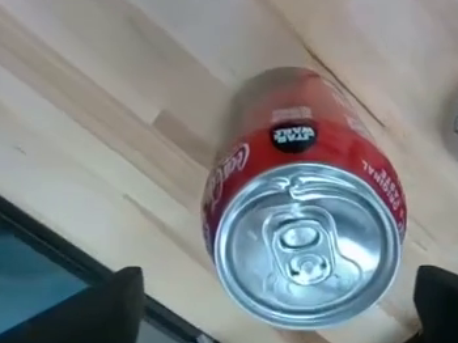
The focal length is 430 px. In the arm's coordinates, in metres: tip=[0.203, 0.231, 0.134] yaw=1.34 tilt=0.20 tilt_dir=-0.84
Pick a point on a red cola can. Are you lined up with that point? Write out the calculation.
Red cola can: pixel (305, 199)
Going straight down, the gripper lands at: (291, 258)
Offset right in the picture ≈ 0.002 m
Offset up in the picture ≈ 0.018 m
Picture right, in the arm's axes = (cos(yaw), sin(yaw)) = (cos(1.34), sin(1.34)) = (0.229, 0.973)
Picture up, in the arm's axes = (-sin(yaw), cos(yaw)) = (-0.973, 0.229)
Move = offset right × picture right + offset up × picture up = 0.002 × (0.229, 0.973) + 0.018 × (-0.973, 0.229) = (-0.017, 0.006) m
Goal = tip + move = (0.203, 0.231) + (-0.017, 0.006) = (0.186, 0.237) m
Length of the move = √((-0.017)² + 0.006²) = 0.018 m
Lined up (within 0.02 m)? 0.018 < 0.02, so yes
